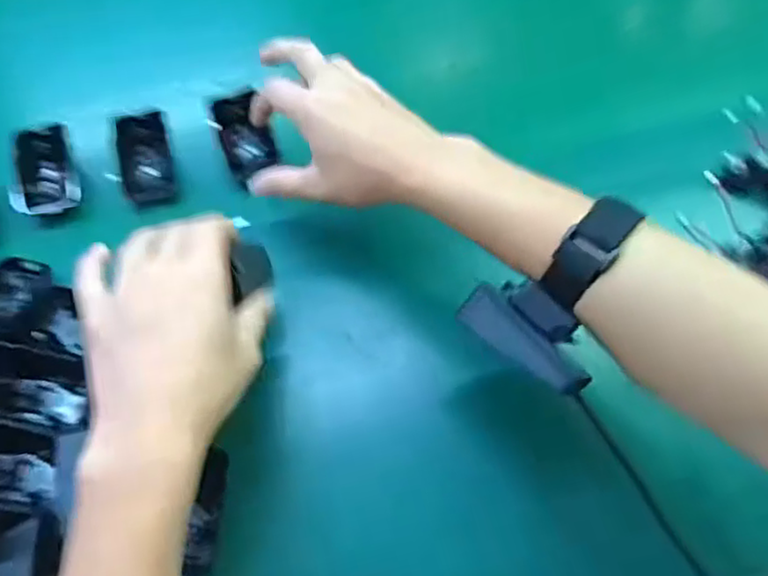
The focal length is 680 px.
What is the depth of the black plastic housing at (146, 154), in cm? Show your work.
Edge pixels: (136, 114), (154, 206)
True size ~ 7.3 cm
Size in the image = sqrt((154 - 136)**2 + (206 - 114)**2) = 94 px
Distance from the camera = focal length * true size / size in the image = 680 * 7.3 / 94 = 52.8 cm
